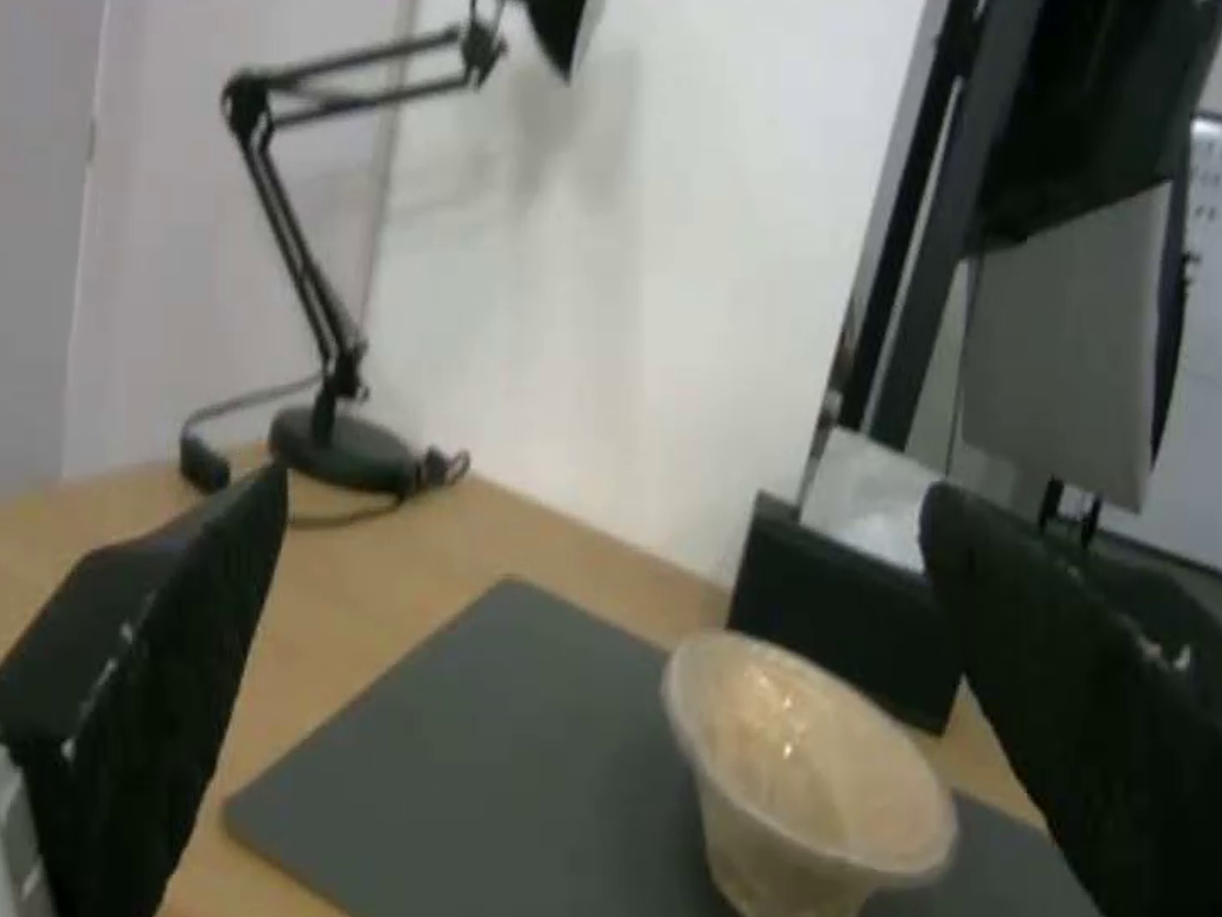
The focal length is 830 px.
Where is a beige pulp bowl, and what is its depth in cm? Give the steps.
Pixel: (829, 811)
Edge pixels: (690, 638), (871, 892)
Apparent span = √((871 - 690)² + (892 - 638)²) = 312 px
Real span ≈ 16.1 cm
Depth = focal length · real span / apparent span = 830 · 16.1 / 312 = 42.8 cm
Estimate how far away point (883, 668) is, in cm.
70.8
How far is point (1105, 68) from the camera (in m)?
0.77
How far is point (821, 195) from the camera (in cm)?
82.5
